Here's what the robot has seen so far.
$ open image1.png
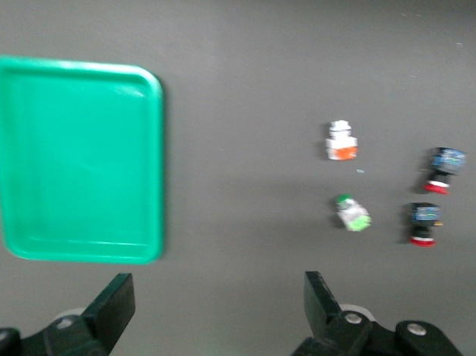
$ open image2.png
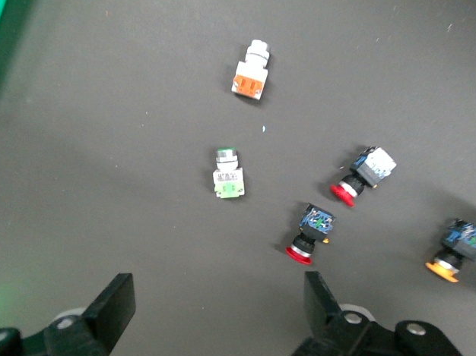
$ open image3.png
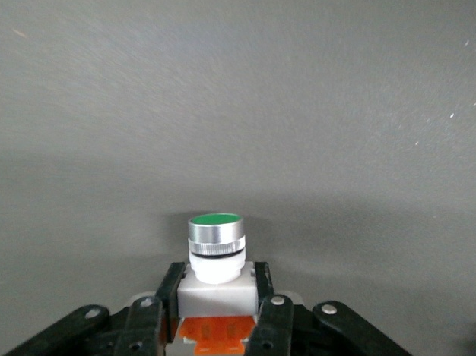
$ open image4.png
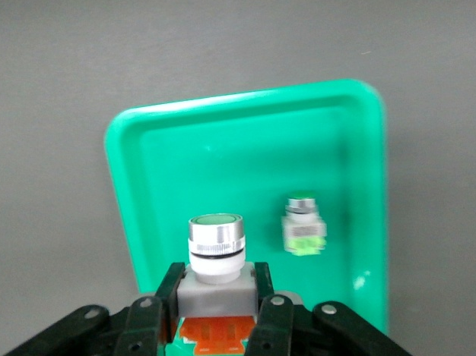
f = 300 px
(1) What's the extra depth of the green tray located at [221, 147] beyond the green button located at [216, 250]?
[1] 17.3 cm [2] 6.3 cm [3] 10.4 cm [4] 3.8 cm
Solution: [1] 17.3 cm
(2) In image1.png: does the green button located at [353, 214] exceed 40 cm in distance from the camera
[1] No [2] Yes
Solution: [2] Yes
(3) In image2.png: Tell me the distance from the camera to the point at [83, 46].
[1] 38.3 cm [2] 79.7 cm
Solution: [1] 38.3 cm
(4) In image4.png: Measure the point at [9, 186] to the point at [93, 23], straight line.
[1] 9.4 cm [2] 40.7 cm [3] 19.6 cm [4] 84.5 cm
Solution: [3] 19.6 cm
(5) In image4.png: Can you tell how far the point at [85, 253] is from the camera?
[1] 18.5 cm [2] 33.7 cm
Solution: [2] 33.7 cm
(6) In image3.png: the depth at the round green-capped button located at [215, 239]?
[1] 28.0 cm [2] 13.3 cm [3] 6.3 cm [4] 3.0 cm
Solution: [2] 13.3 cm
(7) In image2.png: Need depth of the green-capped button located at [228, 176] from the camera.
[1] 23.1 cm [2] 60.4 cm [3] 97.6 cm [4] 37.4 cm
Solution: [4] 37.4 cm
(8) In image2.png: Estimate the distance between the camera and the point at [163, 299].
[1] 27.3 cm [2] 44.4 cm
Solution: [2] 44.4 cm
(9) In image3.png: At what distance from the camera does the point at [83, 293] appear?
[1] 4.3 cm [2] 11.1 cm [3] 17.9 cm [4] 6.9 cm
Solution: [3] 17.9 cm
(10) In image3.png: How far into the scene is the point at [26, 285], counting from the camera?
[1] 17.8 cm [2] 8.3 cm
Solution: [1] 17.8 cm
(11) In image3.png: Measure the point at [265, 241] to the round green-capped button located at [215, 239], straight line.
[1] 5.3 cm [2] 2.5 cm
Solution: [1] 5.3 cm
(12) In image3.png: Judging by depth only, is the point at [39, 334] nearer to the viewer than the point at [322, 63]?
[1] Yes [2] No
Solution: [1] Yes
